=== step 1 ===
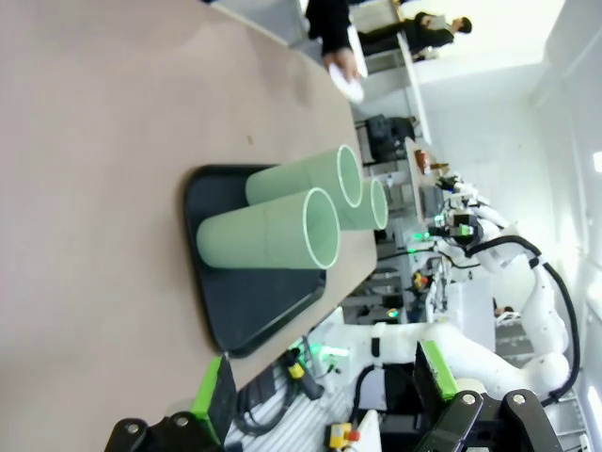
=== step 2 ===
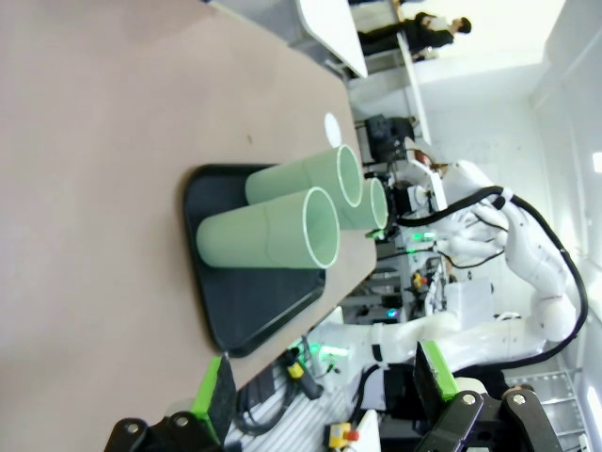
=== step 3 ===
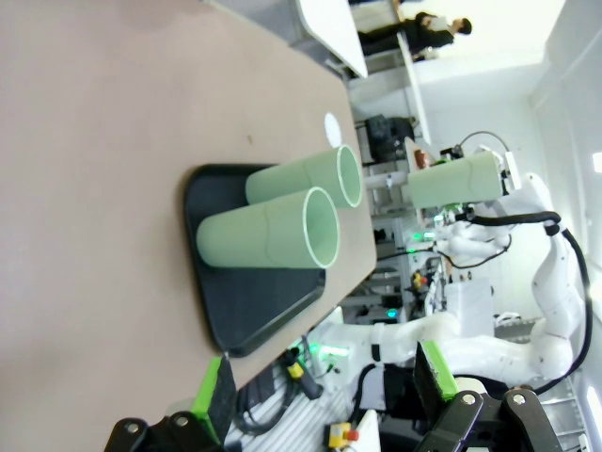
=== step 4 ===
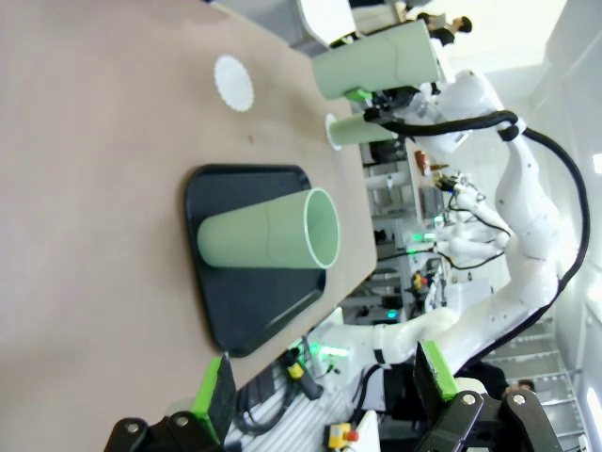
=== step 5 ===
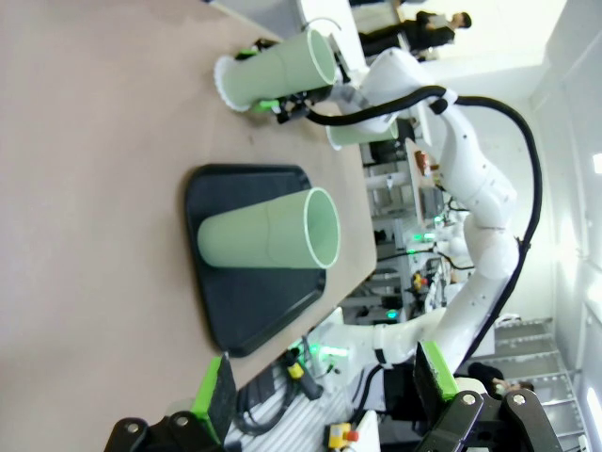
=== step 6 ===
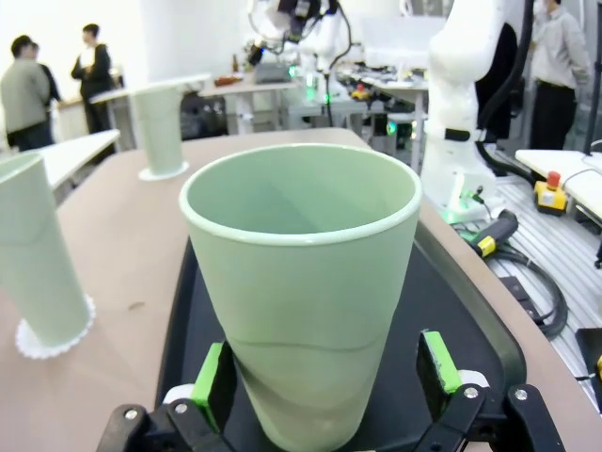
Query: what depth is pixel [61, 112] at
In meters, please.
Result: Approx. 2.918 metres
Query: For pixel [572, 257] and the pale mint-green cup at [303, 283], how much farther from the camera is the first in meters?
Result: Approx. 0.450 metres
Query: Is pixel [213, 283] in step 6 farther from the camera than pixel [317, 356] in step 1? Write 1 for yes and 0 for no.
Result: 0
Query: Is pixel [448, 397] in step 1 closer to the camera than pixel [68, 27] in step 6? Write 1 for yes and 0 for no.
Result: 1
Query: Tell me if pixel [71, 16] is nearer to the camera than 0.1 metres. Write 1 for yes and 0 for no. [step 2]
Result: 0
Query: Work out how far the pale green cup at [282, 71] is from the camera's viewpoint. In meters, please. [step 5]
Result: Approx. 0.436 metres
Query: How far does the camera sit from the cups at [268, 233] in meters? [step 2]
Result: Approx. 0.348 metres
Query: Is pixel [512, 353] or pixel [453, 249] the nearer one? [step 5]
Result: Pixel [453, 249]
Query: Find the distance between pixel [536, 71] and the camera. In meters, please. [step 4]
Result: Approx. 3.120 metres
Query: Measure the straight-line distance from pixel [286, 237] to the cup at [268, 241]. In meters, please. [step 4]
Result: Approx. 0.025 metres
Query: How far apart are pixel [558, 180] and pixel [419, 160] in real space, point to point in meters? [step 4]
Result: Approx. 3.148 metres
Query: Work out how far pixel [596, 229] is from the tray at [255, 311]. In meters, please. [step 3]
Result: Approx. 4.323 metres
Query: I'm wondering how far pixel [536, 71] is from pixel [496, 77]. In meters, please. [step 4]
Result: Approx. 0.550 metres
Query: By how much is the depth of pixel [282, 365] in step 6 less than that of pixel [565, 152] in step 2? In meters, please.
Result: 3.214 metres
